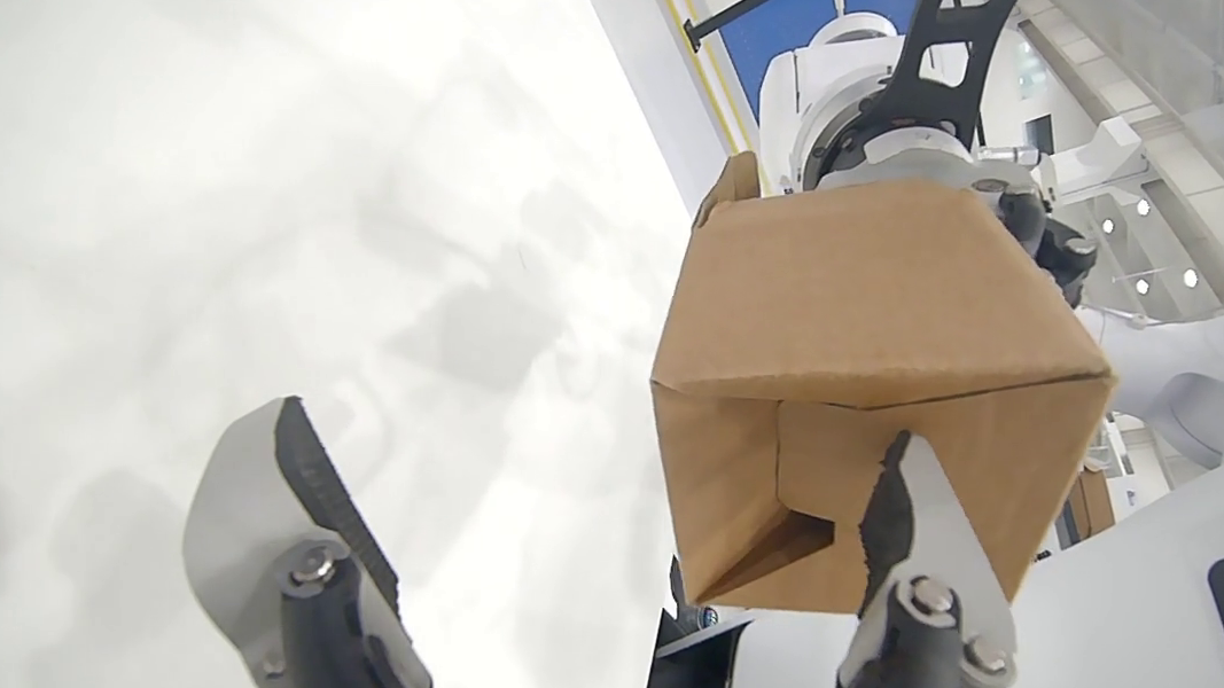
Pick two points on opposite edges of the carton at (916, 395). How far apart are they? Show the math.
Actual span ≈ 8.0 cm
Edges: (654, 402), (1111, 391)
Span in the image = √((1111 - 654)² + (402 - 391)²) = 457 px
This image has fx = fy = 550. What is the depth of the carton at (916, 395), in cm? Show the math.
Depth = focal length × actual span / span in the image = 550 × 8.0 / 457 = 9.6 cm
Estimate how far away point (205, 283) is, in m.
0.220
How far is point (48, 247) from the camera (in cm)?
17.6
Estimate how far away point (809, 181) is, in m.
0.248
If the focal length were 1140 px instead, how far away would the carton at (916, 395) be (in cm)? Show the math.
Depth = focal length × actual span / span in the image = 1140 × 8.0 / 457 = 20.0 cm
